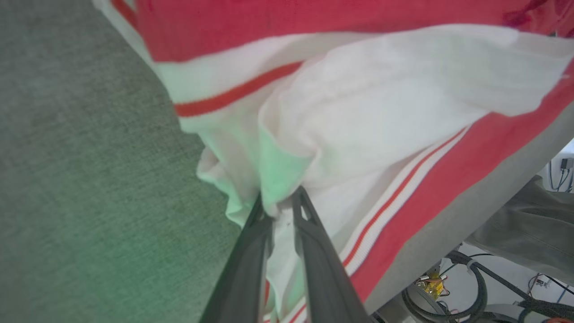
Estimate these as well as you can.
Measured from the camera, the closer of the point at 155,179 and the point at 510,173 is the point at 155,179.
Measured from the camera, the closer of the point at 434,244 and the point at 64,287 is the point at 64,287.
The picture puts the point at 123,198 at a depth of 8.1 centimeters.
